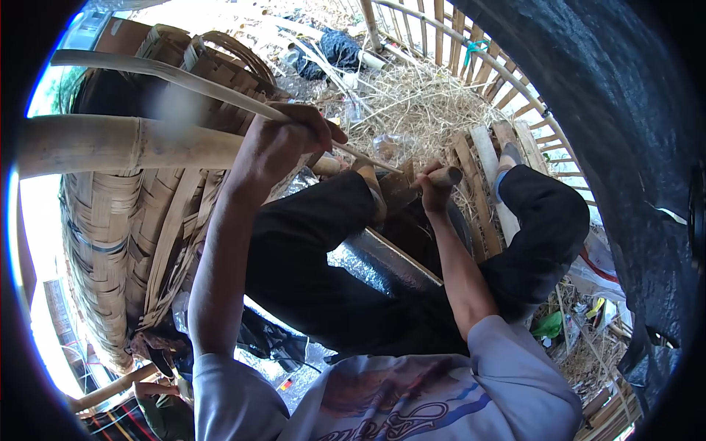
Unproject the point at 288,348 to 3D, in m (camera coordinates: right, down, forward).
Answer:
(-0.233, 0.424, 0.610)

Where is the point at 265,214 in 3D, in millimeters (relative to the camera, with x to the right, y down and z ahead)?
(-130, -2, 290)

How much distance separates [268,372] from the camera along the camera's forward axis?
2.210 feet

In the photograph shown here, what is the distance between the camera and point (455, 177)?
336mm

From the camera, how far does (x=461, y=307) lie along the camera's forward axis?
0.35 meters

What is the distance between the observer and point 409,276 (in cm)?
53.8

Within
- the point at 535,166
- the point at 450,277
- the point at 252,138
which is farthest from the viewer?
the point at 535,166

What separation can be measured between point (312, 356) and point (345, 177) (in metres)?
0.58

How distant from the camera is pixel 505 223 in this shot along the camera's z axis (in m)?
0.67

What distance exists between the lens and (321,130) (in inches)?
7.96

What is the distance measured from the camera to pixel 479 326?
29.2 centimetres

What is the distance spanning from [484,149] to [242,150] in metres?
0.79

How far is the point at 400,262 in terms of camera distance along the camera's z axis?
0.54 metres

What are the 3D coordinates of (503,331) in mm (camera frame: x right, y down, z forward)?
(214, 172, 257)

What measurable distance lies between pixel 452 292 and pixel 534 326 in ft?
3.46

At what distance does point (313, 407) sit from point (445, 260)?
13.41 inches

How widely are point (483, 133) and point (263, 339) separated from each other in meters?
1.09

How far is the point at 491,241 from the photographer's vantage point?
73.5 centimetres

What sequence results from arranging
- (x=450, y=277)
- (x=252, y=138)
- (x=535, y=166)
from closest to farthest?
(x=252, y=138) < (x=450, y=277) < (x=535, y=166)

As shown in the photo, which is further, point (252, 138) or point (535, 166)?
point (535, 166)

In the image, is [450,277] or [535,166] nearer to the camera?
[450,277]

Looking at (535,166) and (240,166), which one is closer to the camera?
(240,166)

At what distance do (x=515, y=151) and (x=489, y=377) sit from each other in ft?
2.45
